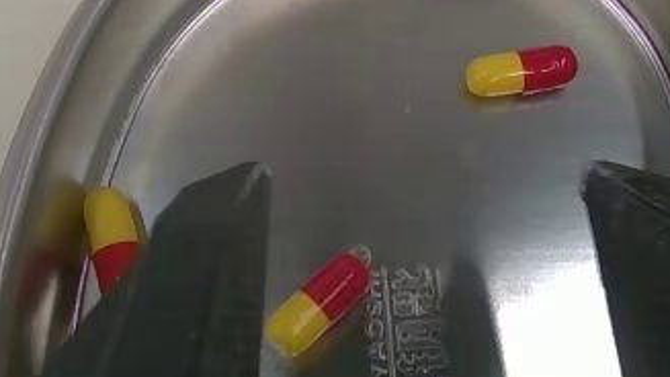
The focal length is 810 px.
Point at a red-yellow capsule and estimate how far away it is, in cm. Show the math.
Pixel: (332, 291)
Opposite edges: (275, 345), (366, 260)
Size in the image = √((366 - 275)² + (345 - 260)²) = 125 px
Physical size ≈ 2.1 cm
Depth = focal length · physical size / size in the image = 810 · 2.1 / 125 = 13.6 cm
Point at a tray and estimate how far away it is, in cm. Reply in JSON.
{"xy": [291, 25], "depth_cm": 15.8}
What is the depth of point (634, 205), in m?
0.082
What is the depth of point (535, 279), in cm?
13.9
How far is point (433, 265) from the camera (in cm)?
13.9
